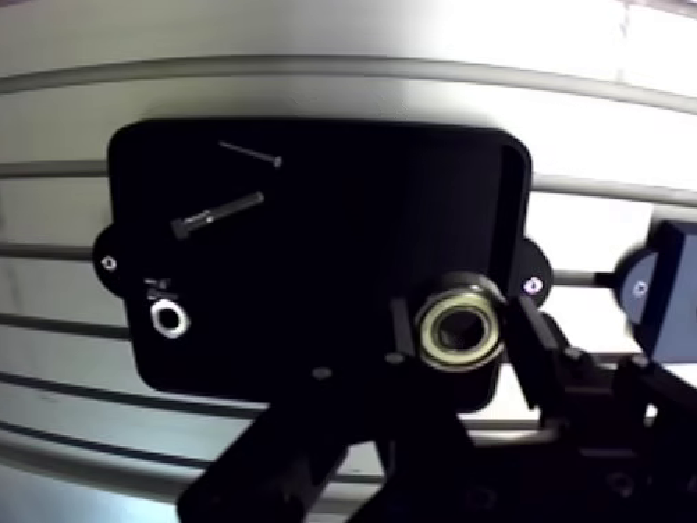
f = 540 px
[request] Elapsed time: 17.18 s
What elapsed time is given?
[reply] The elapsed time given is 17.18 s.
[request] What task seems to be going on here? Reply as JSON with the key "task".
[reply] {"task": "picking up or placing a metal ring-shaped part at a black tray"}
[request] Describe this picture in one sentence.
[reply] A dark gripper reaches over a black tray holding a few small metal parts, set on a pale surface with dark grooves or bars running across it.
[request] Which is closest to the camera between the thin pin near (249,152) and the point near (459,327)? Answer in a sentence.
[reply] The point near (459,327) is nearer.
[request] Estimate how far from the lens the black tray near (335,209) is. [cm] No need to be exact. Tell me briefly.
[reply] Estimated at 25 cm.
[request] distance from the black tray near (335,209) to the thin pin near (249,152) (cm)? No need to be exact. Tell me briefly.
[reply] Estimated: 5 cm.
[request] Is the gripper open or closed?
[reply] Open, around a ring-shaped part
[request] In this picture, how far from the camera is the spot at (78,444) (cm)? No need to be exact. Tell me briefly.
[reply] 34 cm from the camera.
